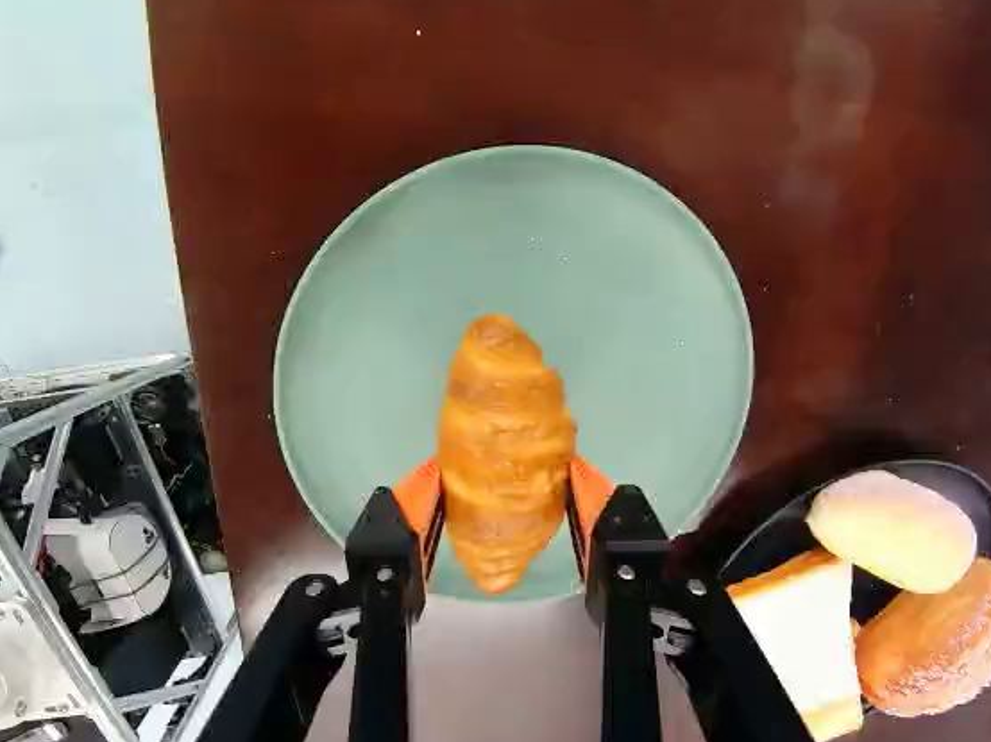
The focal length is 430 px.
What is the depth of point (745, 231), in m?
0.226
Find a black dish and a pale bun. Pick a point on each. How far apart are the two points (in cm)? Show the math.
Black dish: pixel (979, 490), depth ≈ 29.1 cm
Pale bun: pixel (897, 528), depth ≈ 23.8 cm
Difference in the image plane ≈ 11.3 cm
Depth difference = 29.1 − 23.8 = 5.3 cm
Distance = √(difference in the image plane² + depth difference²) = √(11.3² + 5.3²) = 12.5 cm
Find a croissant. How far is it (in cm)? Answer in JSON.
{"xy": [507, 442], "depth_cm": 15.6}
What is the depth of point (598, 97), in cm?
19.7
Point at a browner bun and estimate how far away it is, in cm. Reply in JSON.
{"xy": [945, 639], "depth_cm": 27.0}
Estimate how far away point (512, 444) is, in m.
0.156
